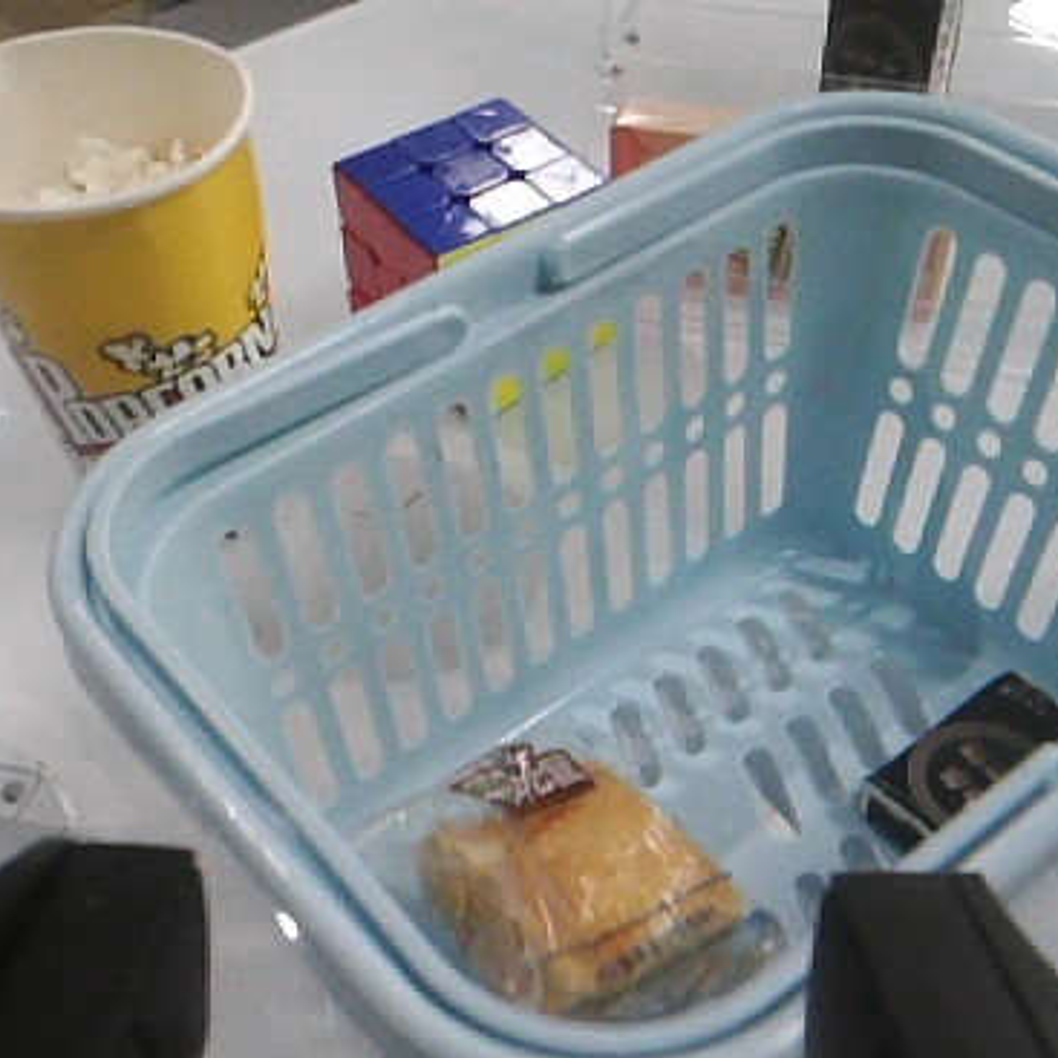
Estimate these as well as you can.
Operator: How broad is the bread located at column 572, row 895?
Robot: It measures about 0.074m.
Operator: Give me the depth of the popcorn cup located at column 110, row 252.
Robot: 0.467m.
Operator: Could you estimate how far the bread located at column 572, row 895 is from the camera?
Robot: Looks like 0.409m.
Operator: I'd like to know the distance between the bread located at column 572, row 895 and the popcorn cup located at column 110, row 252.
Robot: About 0.257m.
